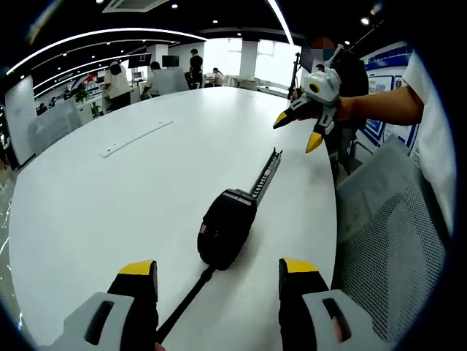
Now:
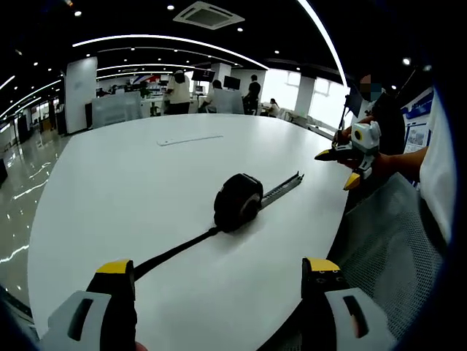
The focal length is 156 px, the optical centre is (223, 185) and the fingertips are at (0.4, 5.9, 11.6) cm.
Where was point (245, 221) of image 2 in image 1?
[241, 246]
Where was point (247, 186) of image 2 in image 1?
[239, 213]
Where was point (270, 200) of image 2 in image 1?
[259, 199]
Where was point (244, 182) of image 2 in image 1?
[233, 207]
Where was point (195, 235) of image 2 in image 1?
[188, 290]
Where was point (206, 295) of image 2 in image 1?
out of view
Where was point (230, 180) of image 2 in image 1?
[211, 211]
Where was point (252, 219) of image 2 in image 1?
[247, 237]
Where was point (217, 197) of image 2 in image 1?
[200, 239]
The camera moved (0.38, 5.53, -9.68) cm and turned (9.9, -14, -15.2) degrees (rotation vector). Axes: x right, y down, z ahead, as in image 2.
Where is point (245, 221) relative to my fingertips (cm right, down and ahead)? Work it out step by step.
Match in image 1: (241, 246)
Lens distortion: small
Without the rotation = (241, 246) rotated by (-9.9, 14, 15.2) degrees = (261, 292)
Disparity in y = 292 − 221 = 71 px
Pixels from centre = 292 − 185 = 107 px
Depth = (focal length × move down − pixels from centre × move ahead) ÷ disparity = (156 × 5.53 − 107 × (-9.68)) ÷ 71 = (862.68 − (-1035.76)) ÷ 71 = 1898.44 ÷ 71 = 26.7 cm
Right of the camera = (x − centre x) × depth ÷ focal length = (245 − 223) × 26.7 ÷ 156 = 3.8 cm
Down from the camera = (y − centre y) × depth ÷ focal length = (221 − 185) × 26.7 ÷ 156 = 6.2 cm
Offset = (right, down, depth) − fingertips = (3.8, 6.2, 26.7) − (0.4, 5.9, 11.6) = (3.4, 0.3, 15.1) cm
If I closed now, would that point be between the fingertips? no
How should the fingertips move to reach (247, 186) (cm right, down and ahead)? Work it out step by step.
Match in image 1: (239, 213)
Lens distortion: small
Without the rotation = (239, 213) rotated by (-9.9, 14, 15.2) degrees = (268, 253)
Disparity in y = 253 − 186 = 67 px
Pixels from centre = 253 − 185 = 68 px
Depth = (focal length × move down − pixels from centre × move ahead) ÷ disparity = (156 × 5.53 − 68 × (-9.68)) ÷ 67 = (862.68 − (-658.24)) ÷ 67 = 1520.92 ÷ 67 = 22.7 cm
Right of the camera = (x − centre x) × depth ÷ focal length = (247 − 223) × 22.7 ÷ 156 = 3.5 cm
Down from the camera = (y − centre y) × depth ÷ focal length = (186 − 185) × 22.7 ÷ 156 = 0.1 cm
Offset = (right, down, depth) − fingertips = (3.5, 0.1, 22.7) − (0.4, 5.9, 11.6) = (3.1, -5.8, 11.1) cm
If I closed now, would that point be between the fingertips? no
